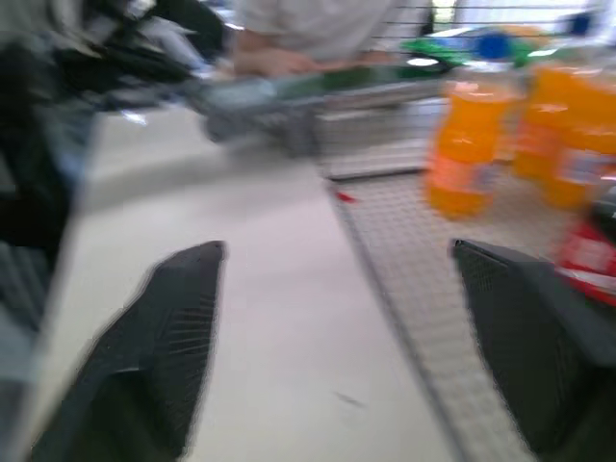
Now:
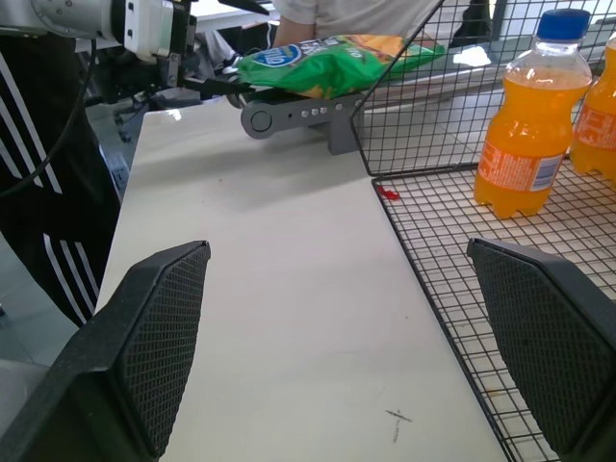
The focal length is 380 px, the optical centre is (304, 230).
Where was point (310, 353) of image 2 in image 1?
[273, 353]
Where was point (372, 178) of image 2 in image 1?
[329, 182]
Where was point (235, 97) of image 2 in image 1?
[198, 104]
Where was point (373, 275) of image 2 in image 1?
[333, 276]
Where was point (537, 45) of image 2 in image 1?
[478, 64]
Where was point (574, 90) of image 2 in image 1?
[511, 103]
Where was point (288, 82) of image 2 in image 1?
moved
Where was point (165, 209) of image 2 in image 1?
[125, 215]
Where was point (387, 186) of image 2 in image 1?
[343, 189]
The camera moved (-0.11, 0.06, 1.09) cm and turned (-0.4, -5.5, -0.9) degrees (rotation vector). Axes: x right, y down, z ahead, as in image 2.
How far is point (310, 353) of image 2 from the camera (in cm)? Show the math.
Same point in image 1: (273, 353)
Lens distortion: small
Without the rotation = (273, 353) rotated by (0.4, 5.5, 0.9) degrees = (308, 349)
Parallax in y = 349 − 353 = -4 px, too small to triangulate
Depth by eye ≈ 24.2 cm
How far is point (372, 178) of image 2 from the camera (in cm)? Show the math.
Same point in image 1: (329, 182)
Lens distortion: small
Without the rotation = (329, 182) rotated by (0.4, 5.5, 0.9) degrees = (367, 179)
Parallax in x = 367 − 372 = -5 px, too small to triangulate
Depth by eye ≈ 40.0 cm
